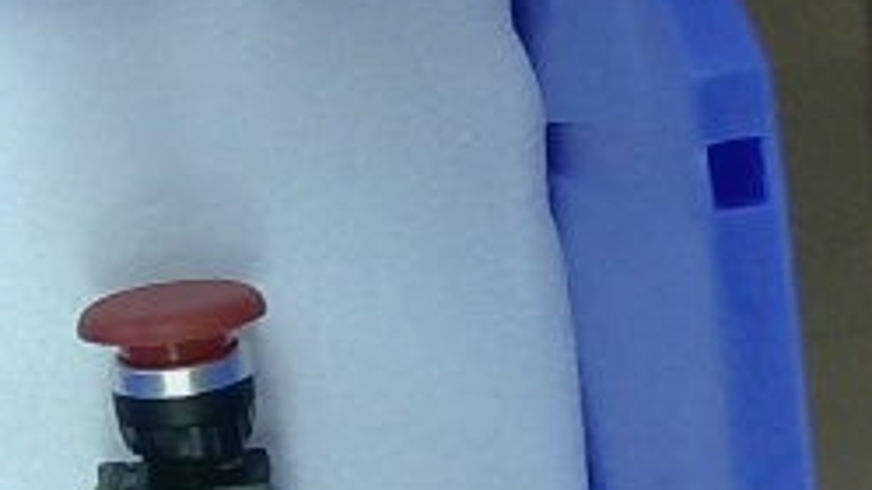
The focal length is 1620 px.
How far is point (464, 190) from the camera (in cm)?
34.4
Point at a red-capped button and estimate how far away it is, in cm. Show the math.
Position in the image: (183, 323)
Opposite edges: (78, 323), (246, 323)
Size in pixels = 246 − 78 = 168 px
Physical size ≈ 3.3 cm
Depth = focal length × physical size ÷ size in pixels = 1620 × 3.3 ÷ 168 = 31.8 cm
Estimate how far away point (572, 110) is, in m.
0.315
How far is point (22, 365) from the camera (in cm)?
34.8
